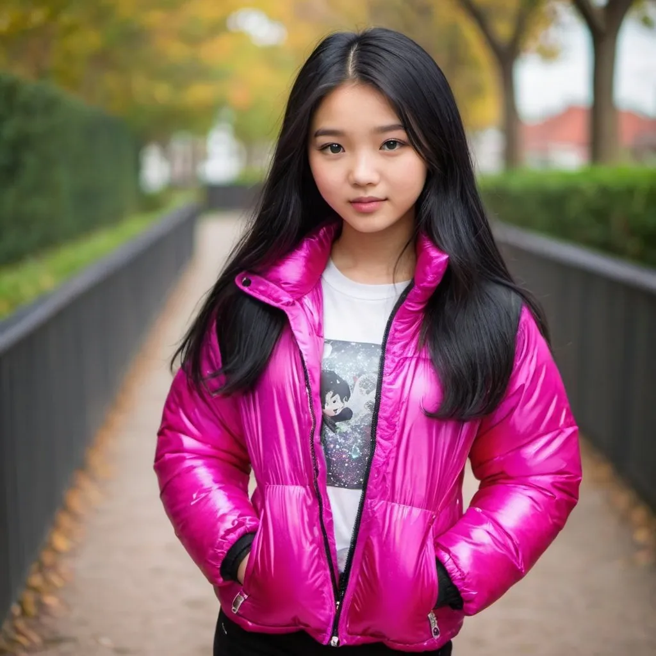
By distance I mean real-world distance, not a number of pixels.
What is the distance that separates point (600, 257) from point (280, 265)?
5087 millimetres

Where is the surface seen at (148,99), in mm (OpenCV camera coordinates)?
(-3897, -4953, 22719)

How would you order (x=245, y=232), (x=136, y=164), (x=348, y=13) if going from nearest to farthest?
(x=245, y=232) < (x=136, y=164) < (x=348, y=13)

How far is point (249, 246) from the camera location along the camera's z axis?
2.27 m

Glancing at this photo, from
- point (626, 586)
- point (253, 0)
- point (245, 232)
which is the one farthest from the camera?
point (253, 0)

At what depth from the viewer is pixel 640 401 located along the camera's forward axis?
5559mm

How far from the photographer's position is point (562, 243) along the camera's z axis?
28.8 ft

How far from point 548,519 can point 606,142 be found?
42.4 ft

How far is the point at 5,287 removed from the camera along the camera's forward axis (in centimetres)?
704

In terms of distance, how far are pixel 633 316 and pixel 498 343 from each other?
12.9 ft

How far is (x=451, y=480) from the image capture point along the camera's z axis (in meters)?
2.01

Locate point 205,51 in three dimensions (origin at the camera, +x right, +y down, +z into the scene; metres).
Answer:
(-2.65, -6.00, 22.72)

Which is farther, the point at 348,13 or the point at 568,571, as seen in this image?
the point at 348,13

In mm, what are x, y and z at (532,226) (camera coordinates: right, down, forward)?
(2403, -1196, 12336)

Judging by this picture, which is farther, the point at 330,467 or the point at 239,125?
the point at 239,125

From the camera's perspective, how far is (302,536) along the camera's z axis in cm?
195

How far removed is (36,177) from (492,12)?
14208 millimetres

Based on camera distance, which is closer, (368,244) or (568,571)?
(368,244)

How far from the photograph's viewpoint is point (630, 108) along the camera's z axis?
79.9 metres

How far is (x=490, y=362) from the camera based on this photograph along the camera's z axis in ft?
6.64

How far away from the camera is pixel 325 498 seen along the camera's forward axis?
77.9 inches

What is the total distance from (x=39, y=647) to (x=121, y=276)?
4.75 m

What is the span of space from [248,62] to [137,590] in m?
29.8
